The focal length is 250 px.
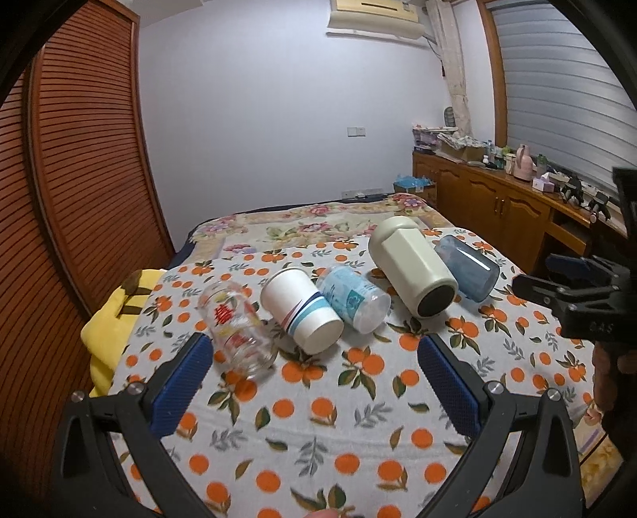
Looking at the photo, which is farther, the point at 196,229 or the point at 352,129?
the point at 352,129

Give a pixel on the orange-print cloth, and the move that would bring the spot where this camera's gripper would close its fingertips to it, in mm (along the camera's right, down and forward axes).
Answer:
(318,418), offset (2, 106, 63)

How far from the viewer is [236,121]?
1.723 metres

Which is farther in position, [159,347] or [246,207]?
[246,207]

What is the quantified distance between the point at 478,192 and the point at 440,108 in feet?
3.887

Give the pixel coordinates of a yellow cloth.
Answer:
[107, 318]

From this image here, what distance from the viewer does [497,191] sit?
3.956ft

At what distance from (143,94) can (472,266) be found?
2.527 m

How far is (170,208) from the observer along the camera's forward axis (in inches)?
78.56

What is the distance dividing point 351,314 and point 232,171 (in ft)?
6.743

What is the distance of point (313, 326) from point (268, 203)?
6.854 ft

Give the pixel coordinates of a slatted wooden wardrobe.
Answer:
(80, 179)

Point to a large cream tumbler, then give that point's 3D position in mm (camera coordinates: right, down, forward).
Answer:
[412,264], at (115, 0, 279)

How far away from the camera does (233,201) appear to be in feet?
6.887

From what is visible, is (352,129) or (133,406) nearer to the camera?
(133,406)

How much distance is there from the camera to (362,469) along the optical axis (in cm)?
14.6

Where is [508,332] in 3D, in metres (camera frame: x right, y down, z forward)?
(0.256, 0.090, 0.243)

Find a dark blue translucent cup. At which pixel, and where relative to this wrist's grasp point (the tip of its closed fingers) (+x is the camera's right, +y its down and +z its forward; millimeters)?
(468, 271), offset (209, -25, 161)

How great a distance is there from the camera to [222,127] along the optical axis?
1724 mm

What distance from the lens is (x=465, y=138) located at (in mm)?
1581

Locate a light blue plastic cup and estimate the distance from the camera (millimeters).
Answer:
[354,299], 262 millimeters

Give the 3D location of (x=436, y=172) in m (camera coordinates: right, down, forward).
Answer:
(1.029, -0.793, 1.817)

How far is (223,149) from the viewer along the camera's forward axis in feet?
5.994
